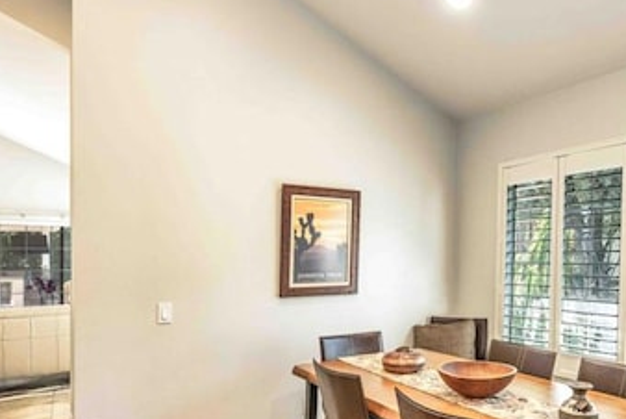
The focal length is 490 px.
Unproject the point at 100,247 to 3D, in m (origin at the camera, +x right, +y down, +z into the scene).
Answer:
(-1.11, 0.23, 2.90)

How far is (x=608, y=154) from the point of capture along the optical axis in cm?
291

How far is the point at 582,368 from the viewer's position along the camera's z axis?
2213 millimetres

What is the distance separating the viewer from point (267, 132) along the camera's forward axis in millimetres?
3414

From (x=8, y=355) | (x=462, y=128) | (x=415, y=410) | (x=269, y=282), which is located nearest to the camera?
(x=415, y=410)

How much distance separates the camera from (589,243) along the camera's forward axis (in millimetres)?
2982

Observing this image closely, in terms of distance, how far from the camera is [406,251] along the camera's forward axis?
12.7ft

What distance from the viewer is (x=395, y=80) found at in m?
3.95

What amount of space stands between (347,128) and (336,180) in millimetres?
394

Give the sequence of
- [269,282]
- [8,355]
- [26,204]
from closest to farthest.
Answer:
[269,282] < [8,355] < [26,204]

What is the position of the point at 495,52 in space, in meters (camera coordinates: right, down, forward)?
(1.22, -1.02, 3.23)

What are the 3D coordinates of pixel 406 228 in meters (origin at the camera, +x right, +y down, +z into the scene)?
(0.77, 0.16, 3.89)

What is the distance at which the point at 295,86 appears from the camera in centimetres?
354

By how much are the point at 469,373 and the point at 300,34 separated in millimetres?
2549

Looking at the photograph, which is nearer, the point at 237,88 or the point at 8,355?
the point at 237,88

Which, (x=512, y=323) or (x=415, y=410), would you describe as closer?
(x=415, y=410)

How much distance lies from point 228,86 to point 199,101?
8.6 inches

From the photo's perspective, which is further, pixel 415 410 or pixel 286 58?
pixel 286 58

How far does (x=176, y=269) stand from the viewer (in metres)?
3.09

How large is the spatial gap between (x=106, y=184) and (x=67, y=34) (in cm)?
181

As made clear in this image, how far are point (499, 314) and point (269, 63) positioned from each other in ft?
8.05

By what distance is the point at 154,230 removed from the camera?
304 centimetres

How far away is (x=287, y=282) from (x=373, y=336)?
680 mm
